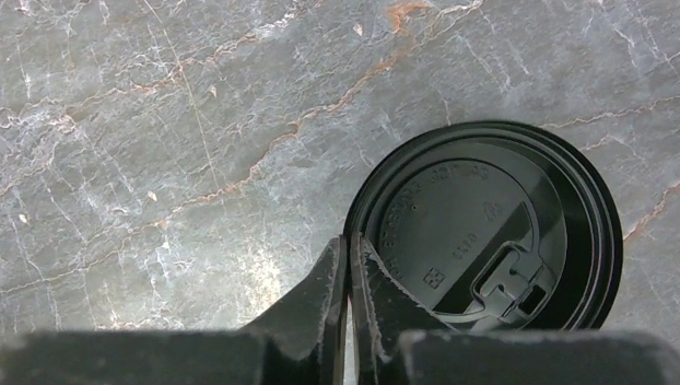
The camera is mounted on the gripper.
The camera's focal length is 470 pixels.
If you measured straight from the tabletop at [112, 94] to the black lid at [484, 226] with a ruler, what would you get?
A string stretched from the tabletop at [112, 94] to the black lid at [484, 226] would measure 18.6 cm.
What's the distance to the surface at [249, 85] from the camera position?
Looking through the camera, the surface at [249, 85] is about 21.9 cm away.
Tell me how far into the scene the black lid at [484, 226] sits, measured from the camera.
As far as I can tell, the black lid at [484, 226] is 19.6 cm from the camera.
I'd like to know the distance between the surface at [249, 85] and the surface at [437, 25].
The 3D distance between the surface at [249, 85] and the surface at [437, 25] comes to 8.8 cm.
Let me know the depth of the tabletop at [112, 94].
As far as I can tell, the tabletop at [112, 94] is 23.3 cm from the camera.
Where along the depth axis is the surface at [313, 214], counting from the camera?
The z-distance from the camera to the surface at [313, 214] is 21.2 cm.
